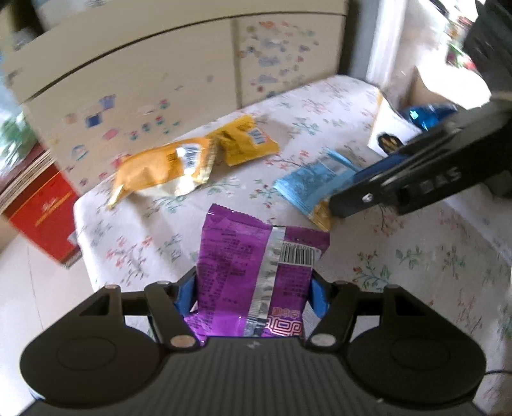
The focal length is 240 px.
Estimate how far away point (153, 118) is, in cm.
26.2
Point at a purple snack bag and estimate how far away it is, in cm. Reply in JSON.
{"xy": [255, 268], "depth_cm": 12.3}
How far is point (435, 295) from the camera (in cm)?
16.2
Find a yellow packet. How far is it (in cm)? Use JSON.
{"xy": [173, 169], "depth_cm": 21.7}
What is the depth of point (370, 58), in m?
0.41
